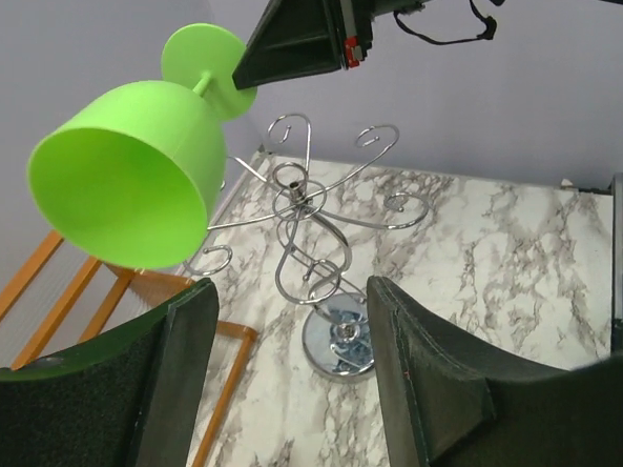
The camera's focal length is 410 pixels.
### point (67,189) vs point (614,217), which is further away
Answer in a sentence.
Point (614,217) is more distant.

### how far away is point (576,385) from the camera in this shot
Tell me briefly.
40 mm, roughly.

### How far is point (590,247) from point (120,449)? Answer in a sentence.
The distance is about 760 mm.

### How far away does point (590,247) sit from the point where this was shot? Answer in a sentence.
It's roughly 658 mm from the lens.

